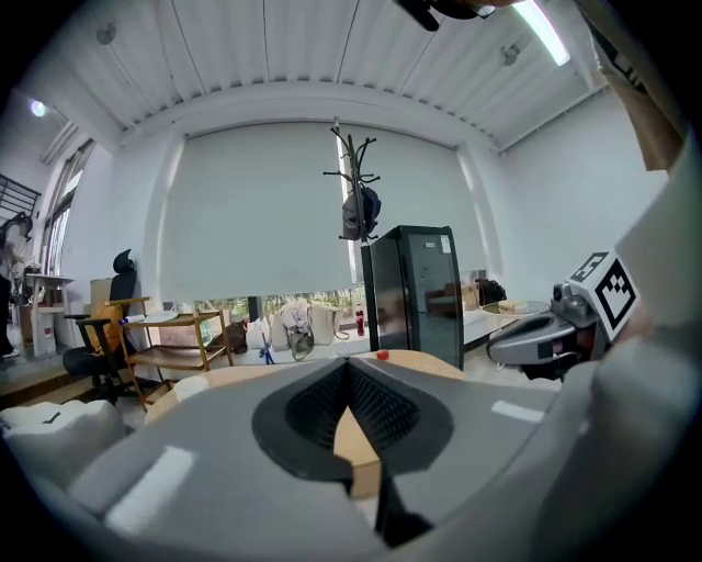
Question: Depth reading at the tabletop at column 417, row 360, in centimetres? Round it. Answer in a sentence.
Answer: The depth is 60 cm.

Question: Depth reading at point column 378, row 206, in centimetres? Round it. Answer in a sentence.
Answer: The depth is 86 cm.

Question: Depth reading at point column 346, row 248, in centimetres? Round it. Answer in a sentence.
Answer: The depth is 138 cm.

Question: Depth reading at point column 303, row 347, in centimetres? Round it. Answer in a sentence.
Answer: The depth is 101 cm.

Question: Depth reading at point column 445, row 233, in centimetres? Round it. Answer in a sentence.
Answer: The depth is 88 cm.

